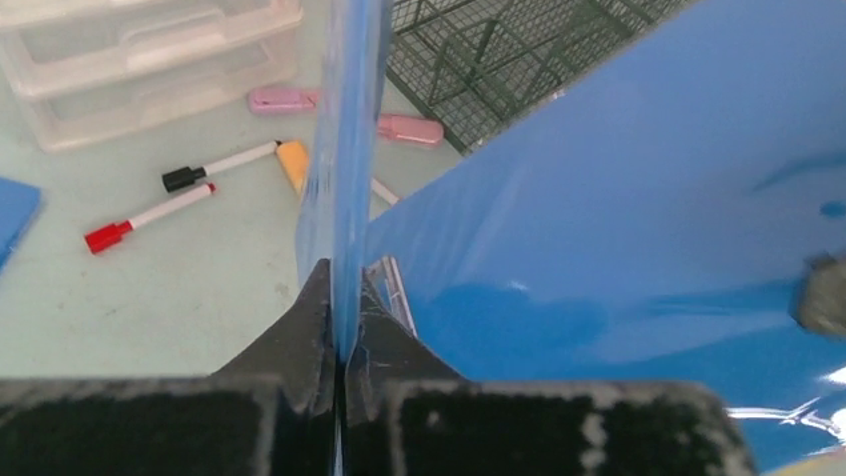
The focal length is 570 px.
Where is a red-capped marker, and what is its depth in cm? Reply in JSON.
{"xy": [103, 236], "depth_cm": 42.3}
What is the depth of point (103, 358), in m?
0.390
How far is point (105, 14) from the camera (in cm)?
38.1
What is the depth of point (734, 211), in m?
0.212
